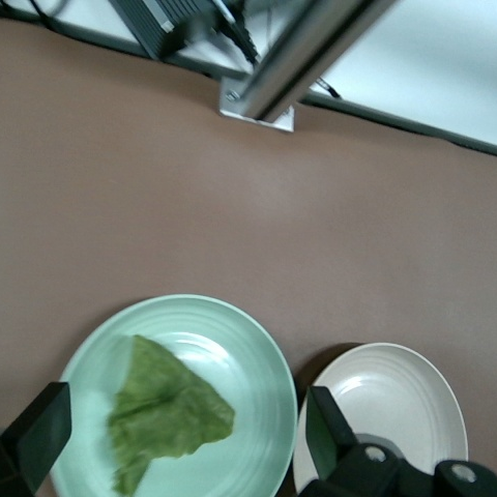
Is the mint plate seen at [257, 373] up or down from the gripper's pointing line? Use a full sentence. To aim directly at the mint plate seen at [257, 373], the end effector must shift, in its own frame, down.
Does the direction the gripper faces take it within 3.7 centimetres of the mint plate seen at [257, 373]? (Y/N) N.
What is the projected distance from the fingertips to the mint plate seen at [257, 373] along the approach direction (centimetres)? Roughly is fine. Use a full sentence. The fingertips would come level with the mint plate seen at [257, 373] after a forward move of 18 centimetres.
